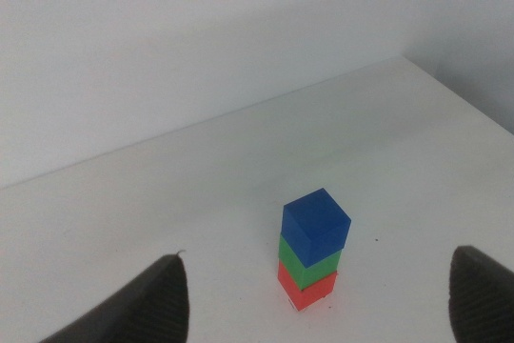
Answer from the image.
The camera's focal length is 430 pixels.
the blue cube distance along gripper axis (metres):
0.273
